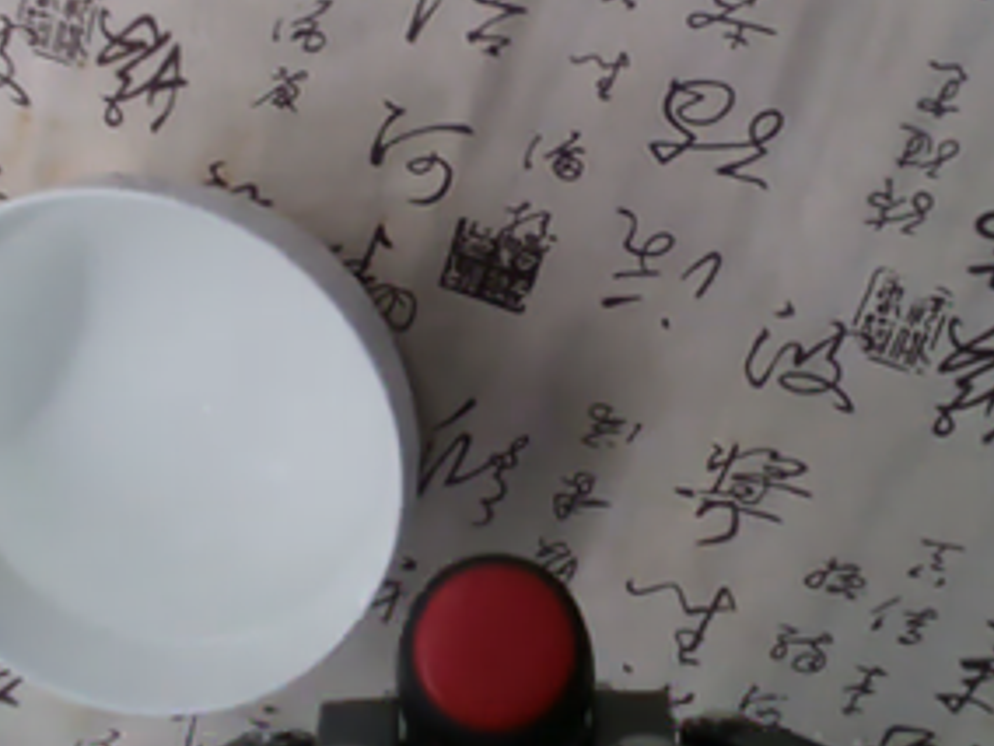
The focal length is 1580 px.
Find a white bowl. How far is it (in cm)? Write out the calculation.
Position in the image: (141, 432)
Edges: (138, 187), (138, 712)
Size in the image = 712 - 187 = 525 px
Real size ~ 18.4 cm
Distance from the camera = focal length * real size / size in the image = 1580 * 18.4 / 525 = 55.4 cm
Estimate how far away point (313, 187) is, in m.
0.551
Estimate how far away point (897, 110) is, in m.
0.508
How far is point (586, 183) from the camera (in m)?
0.532
